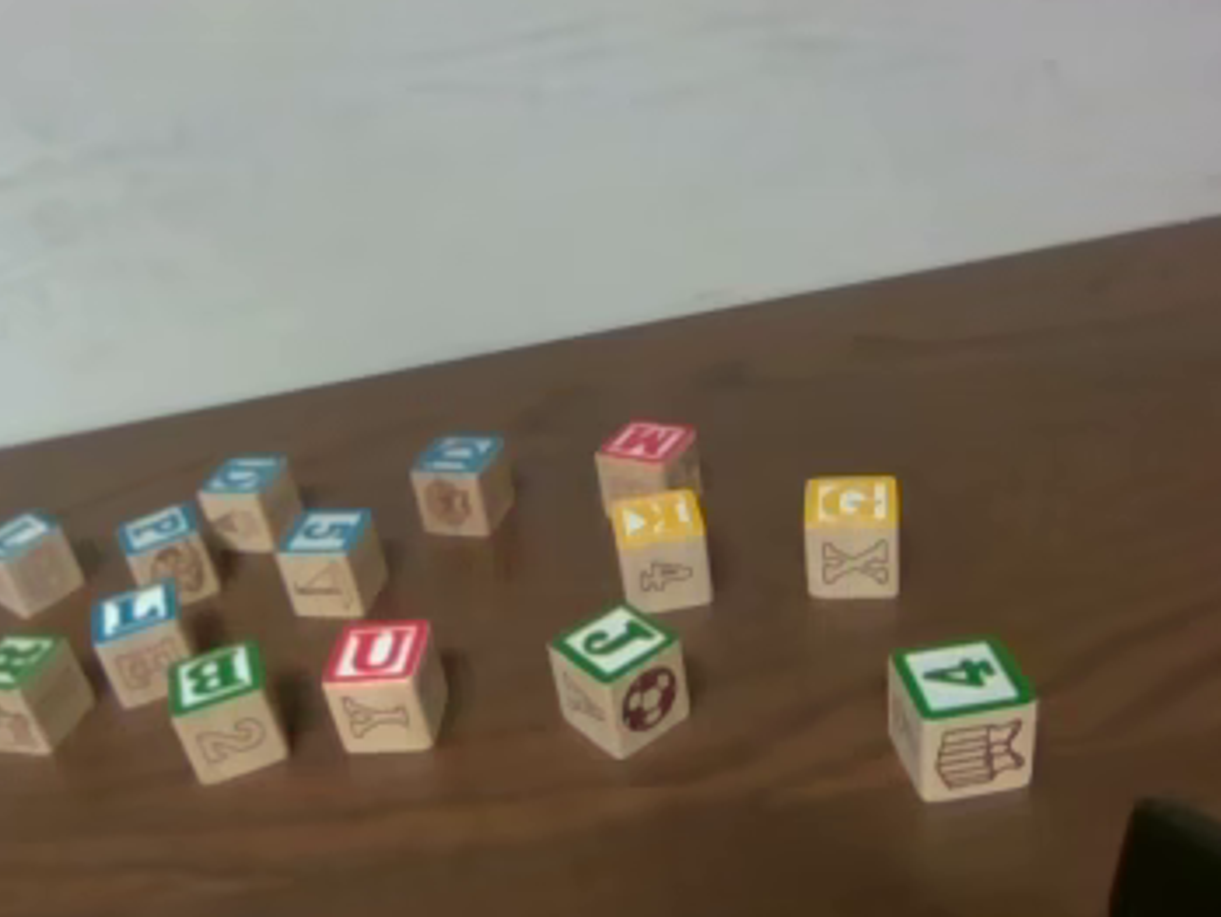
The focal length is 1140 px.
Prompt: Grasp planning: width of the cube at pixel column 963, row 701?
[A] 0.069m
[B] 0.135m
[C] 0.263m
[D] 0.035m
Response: [D] 0.035m

